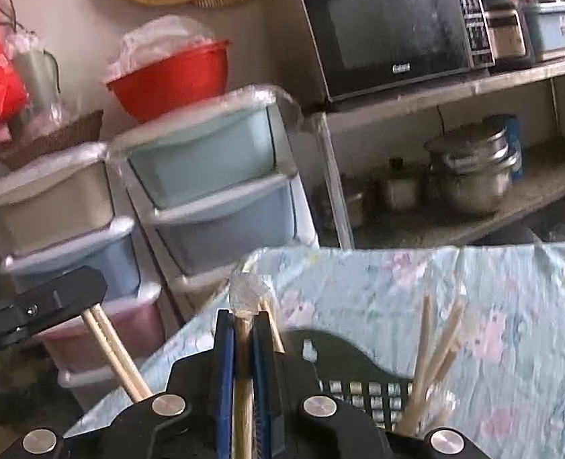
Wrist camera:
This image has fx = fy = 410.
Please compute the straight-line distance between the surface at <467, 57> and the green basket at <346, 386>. About 84.7 centimetres
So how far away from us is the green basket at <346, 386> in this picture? About 28.0 centimetres
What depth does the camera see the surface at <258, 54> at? About 104.5 centimetres
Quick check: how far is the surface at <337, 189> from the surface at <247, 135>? About 20.5 centimetres
